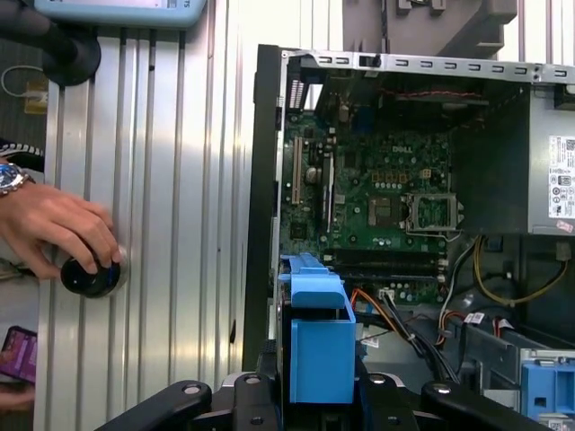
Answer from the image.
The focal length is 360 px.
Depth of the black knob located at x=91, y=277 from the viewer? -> roughly 16.6 in
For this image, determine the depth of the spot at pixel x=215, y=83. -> roughly 19.2 in
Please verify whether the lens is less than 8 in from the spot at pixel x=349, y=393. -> yes
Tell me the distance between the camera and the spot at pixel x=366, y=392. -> roughly 4.2 in
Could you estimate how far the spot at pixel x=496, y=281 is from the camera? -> roughly 18.8 in
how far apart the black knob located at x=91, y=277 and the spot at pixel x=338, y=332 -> roughly 15.6 in
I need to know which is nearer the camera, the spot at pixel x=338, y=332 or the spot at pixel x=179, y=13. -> the spot at pixel x=338, y=332
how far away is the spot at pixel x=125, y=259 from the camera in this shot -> roughly 18.6 in
